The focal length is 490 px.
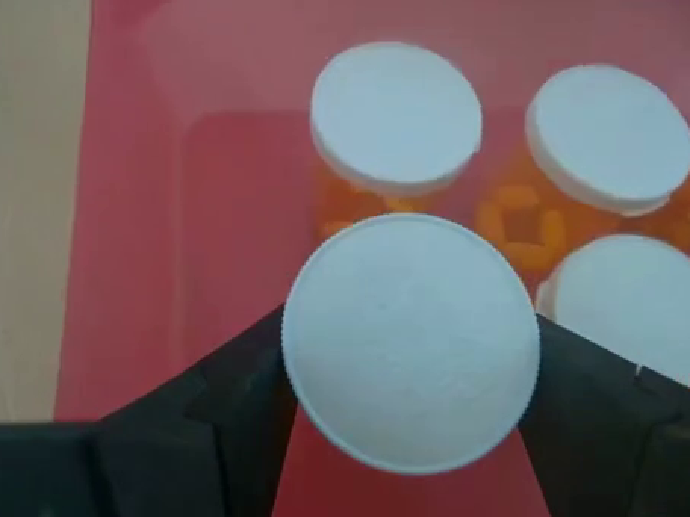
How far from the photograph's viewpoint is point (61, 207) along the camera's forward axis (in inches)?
6.92

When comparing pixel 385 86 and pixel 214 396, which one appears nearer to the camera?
pixel 214 396

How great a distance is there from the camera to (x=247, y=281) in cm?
17.1

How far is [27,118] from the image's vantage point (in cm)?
18.8

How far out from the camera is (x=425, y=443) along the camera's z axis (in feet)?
0.26

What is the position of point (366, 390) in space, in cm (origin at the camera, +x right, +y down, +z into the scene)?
(0.4, 2.2, 8.2)

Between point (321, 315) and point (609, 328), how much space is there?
0.07 meters

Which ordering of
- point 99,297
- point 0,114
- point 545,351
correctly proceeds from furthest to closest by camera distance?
point 0,114 → point 99,297 → point 545,351

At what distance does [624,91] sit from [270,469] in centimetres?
13.5

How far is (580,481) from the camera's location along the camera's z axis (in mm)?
72

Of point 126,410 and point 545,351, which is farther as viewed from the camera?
point 545,351

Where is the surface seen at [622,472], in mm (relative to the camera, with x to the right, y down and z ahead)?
(36, 28, 62)

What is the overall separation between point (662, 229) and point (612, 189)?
0.268ft

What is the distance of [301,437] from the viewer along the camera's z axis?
0.499 feet

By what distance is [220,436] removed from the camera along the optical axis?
61mm

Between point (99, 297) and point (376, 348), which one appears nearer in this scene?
point (376, 348)

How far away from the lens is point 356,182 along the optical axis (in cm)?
12.6

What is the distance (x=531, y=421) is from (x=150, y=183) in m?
0.14

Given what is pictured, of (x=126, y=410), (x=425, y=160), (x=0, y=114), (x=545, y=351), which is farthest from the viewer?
(x=0, y=114)

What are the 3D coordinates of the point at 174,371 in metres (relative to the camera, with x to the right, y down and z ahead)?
(-0.055, 0.036, 0.158)

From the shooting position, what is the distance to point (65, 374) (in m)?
0.15

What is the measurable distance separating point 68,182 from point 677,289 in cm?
19.5

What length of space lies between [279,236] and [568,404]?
0.12 m
